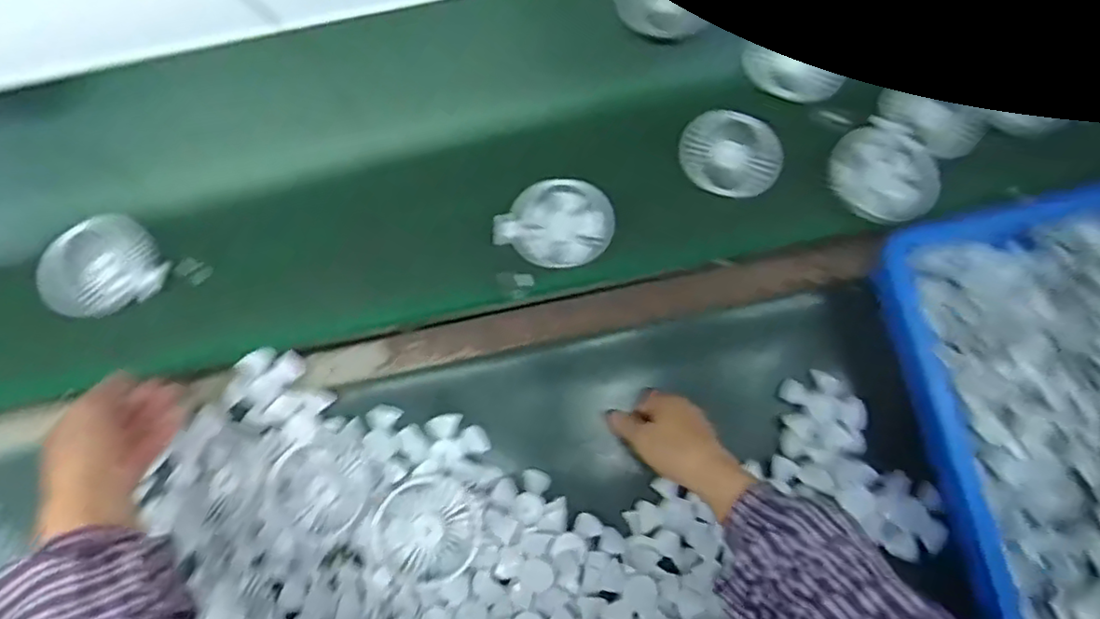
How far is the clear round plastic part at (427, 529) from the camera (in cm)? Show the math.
Endpoints: (371, 527), (482, 527)
Physical size ≈ 10.1 cm
Size in the image = 482 - 371 = 111 px
Focal length ≈ 640 px
Depth = focal length · physical size / size in the image = 640 · 10.1 / 111 = 58.2 cm
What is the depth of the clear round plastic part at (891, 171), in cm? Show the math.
Endpoints: (842, 136), (928, 212)
Physical size ≈ 11.9 cm
Size in the image = √((928 - 842)² + (212 - 136)²) = 115 px
Depth = focal length · physical size / size in the image = 640 · 11.9 / 115 = 66.2 cm
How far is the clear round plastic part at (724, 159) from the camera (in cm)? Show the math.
Endpoints: (677, 154), (783, 154)
Physical size ≈ 11.4 cm
Size in the image = 783 - 677 = 106 px
Depth = focal length · physical size / size in the image = 640 · 11.4 / 106 = 68.8 cm
